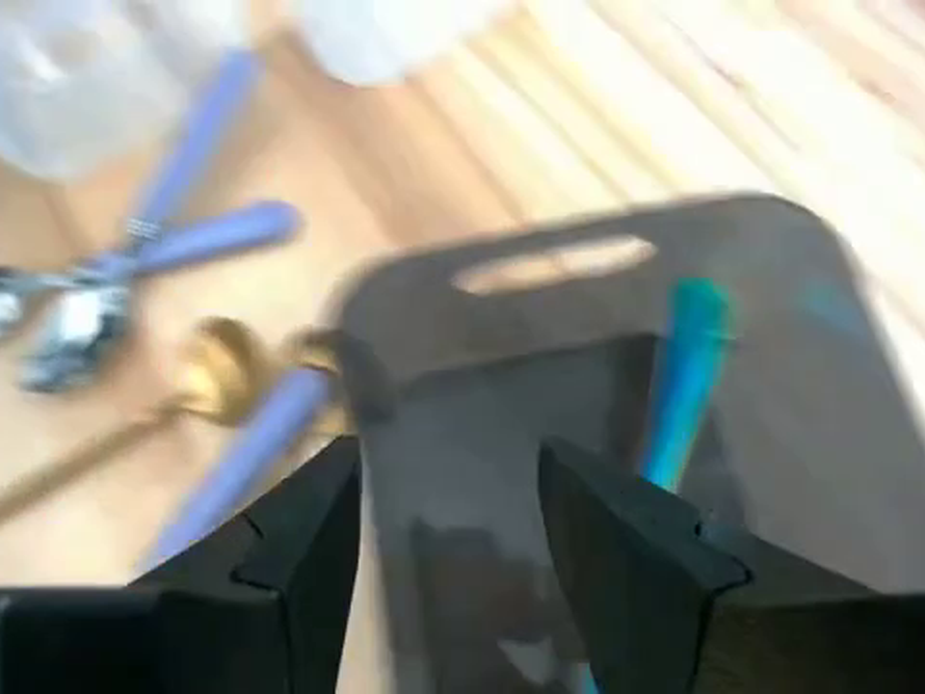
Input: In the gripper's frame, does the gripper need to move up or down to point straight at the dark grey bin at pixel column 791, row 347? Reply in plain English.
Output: In the end effector's frame, pointing straight at the dark grey bin at pixel column 791, row 347 requires the gripper to move down.
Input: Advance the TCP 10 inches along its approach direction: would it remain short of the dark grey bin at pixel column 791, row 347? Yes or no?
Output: No
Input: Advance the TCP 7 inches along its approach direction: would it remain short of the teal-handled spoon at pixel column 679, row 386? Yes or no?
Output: No
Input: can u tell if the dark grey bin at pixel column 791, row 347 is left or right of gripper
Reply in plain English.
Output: The dark grey bin at pixel column 791, row 347? right.
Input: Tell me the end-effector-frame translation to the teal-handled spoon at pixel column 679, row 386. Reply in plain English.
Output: Move the gripper 3.7 inches right, 1.6 inches down and 4.7 inches forward.
